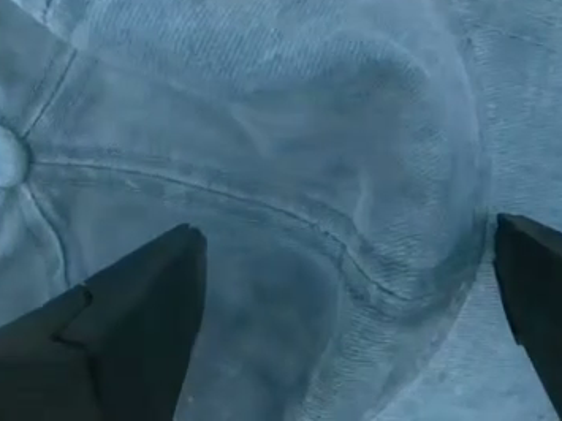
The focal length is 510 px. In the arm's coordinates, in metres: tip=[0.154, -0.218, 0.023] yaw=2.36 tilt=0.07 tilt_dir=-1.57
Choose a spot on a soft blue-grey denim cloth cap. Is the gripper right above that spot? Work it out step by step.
Soft blue-grey denim cloth cap: pixel (314, 121)
Going straight down, the gripper lands at: (346, 216)
Gap right in the picture: about -0.007 m
Gap up in the picture: about 0.021 m
Picture right, in the arm's axes = (cos(yaw), sin(yaw)) = (cos(2.36), sin(2.36)) = (-0.710, 0.704)
Picture up, in the arm's axes = (-sin(yaw), cos(yaw)) = (-0.704, -0.710)
Move = gap right * picture right + gap up * picture up = -0.007 * (-0.710, 0.704) + 0.021 * (-0.704, -0.710) = (-0.010, -0.020) m
Target = tip + move = (0.154, -0.218) + (-0.010, -0.020) = (0.144, -0.238) m
Length of the move = sqrt((-0.010)^2 + (-0.020)^2) = 0.022 m
Lined up (within 0.02 m)? 0.022 >= 0.02, so no
